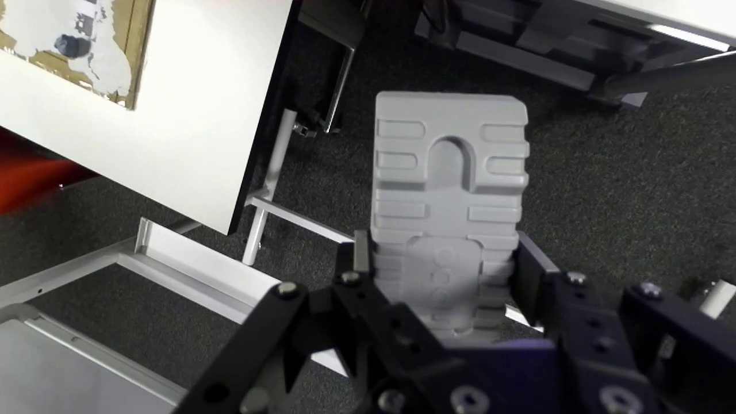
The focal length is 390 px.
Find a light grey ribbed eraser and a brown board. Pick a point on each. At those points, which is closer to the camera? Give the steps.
Light grey ribbed eraser: pixel (450, 213), depth ≈ 14.6 cm
Brown board: pixel (135, 64), depth ≈ 55.3 cm
Comparison: 14.6 < 55.3
Answer: light grey ribbed eraser
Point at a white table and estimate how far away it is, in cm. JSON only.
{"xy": [190, 115], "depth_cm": 55.4}
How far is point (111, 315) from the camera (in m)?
1.724
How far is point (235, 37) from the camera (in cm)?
51.1
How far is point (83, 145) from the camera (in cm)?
61.4
